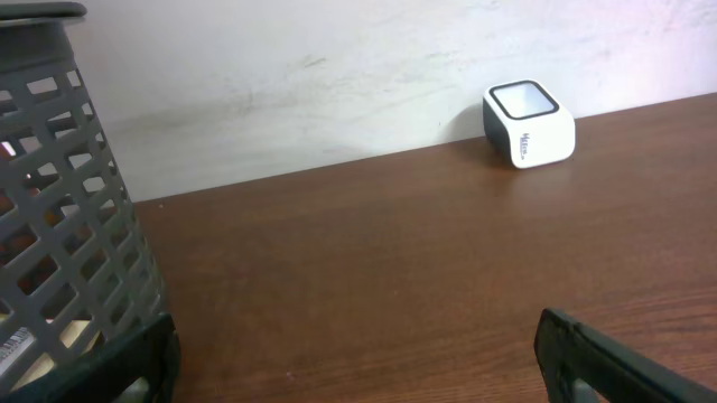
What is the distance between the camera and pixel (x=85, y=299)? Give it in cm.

I'd estimate 26.8 centimeters.

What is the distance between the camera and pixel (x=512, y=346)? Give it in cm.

I'd estimate 27.6 centimeters.

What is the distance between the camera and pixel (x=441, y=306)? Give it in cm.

I'd estimate 32.1 centimeters.

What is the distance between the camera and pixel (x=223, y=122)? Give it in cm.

I'd estimate 59.5 centimeters.

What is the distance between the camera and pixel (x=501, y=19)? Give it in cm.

I'd estimate 53.1 centimeters.

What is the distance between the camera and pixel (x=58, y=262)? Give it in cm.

I'd estimate 24.4 centimeters.

